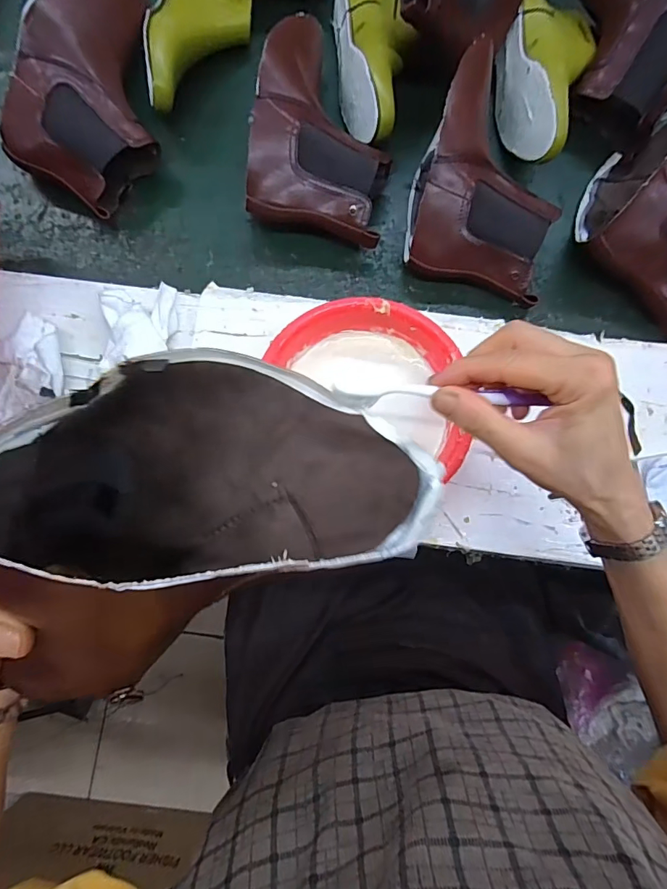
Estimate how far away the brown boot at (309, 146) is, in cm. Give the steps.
Edges: (307, 13), (276, 225)
True span: about 24.2 cm
Apparent span = sqrt((307 - 276)^2 + (225 - 13)^2) = 214 px
Focal length: about 450 px
Depth = focal length * true span / apparent span = 450 * 24.2 / 214 = 50.9 cm
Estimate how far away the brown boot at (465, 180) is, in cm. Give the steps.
Edges: (489, 37), (427, 277)
True span: about 27.4 cm
Apparent span = sqrt((489 - 427)^2 + (277 - 37)^2) = 248 px
Depth = focal length * true span / apparent span = 450 * 27.4 / 248 = 49.7 cm
